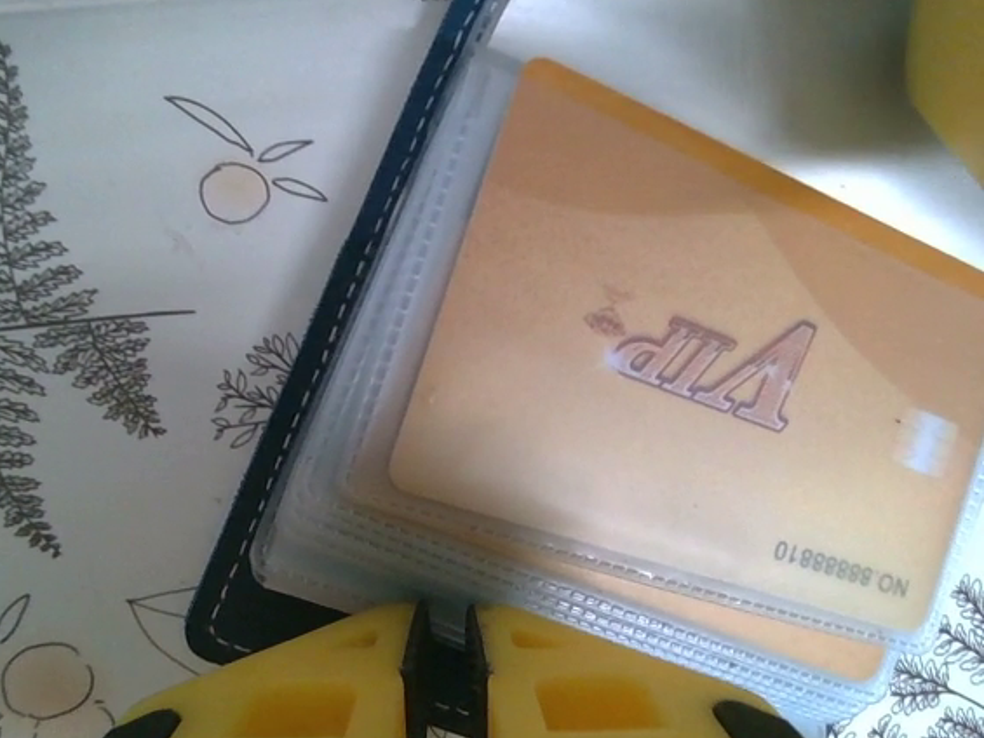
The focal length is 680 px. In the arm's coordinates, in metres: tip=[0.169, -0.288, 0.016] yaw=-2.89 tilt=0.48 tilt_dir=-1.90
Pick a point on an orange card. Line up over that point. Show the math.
Orange card: pixel (671, 385)
Where the gripper would land: (445, 633)
Offset right in the image ≈ 0.026 m
Offset up in the image ≈ 0.034 m
Image right, in the arm's axes = (cos(yaw), sin(yaw)) = (cos(-2.89), sin(-2.89)) = (-0.969, -0.249)
Image up, in the arm's axes = (-sin(yaw), cos(yaw)) = (0.249, -0.969)
Move = offset right × image right + offset up × image up = 0.026 × (-0.969, -0.249) + 0.034 × (0.249, -0.969) = (-0.017, -0.039) m
Target = tip + move = (0.169, -0.288) + (-0.017, -0.039) = (0.152, -0.327) m
Length of the move = √((-0.017)² + (-0.039)²) = 0.043 m
Lined up before moving (within 0.02 m)? 0.043 ≥ 0.02, so no
